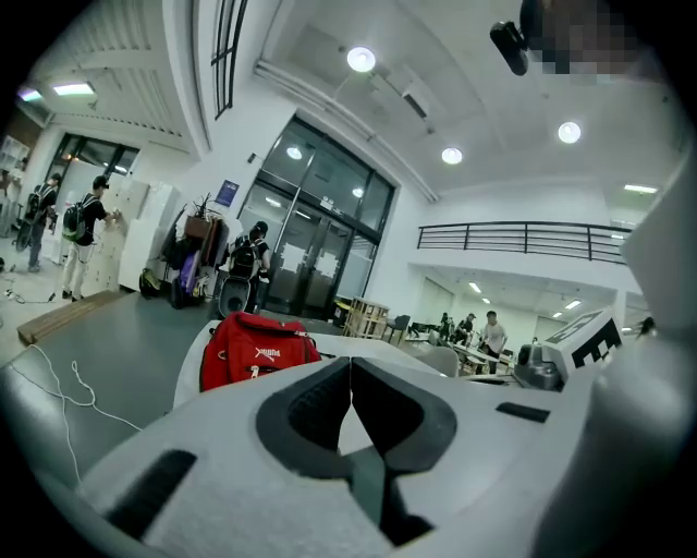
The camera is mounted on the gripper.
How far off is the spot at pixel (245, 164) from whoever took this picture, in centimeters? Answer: The range from the camera to the spot at pixel (245, 164) is 235.7 centimeters.
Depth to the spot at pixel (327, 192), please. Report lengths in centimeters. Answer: The spot at pixel (327, 192) appears at a camera distance of 367.0 centimeters.
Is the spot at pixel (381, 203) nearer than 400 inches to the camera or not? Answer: yes
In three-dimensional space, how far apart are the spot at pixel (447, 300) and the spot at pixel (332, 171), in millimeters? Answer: The spot at pixel (447, 300) and the spot at pixel (332, 171) sit about 6808 millimeters from each other.
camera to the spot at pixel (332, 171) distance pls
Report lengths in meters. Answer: The spot at pixel (332, 171) lies at roughly 3.669 meters from the camera.
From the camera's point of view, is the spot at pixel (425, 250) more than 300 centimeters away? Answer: yes
